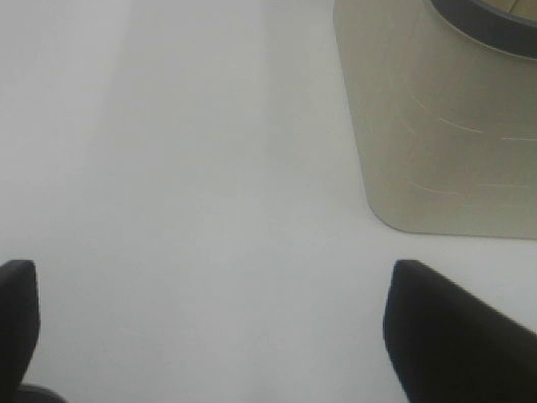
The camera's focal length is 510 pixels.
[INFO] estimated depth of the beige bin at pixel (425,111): 310 mm
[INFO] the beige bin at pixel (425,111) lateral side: Right
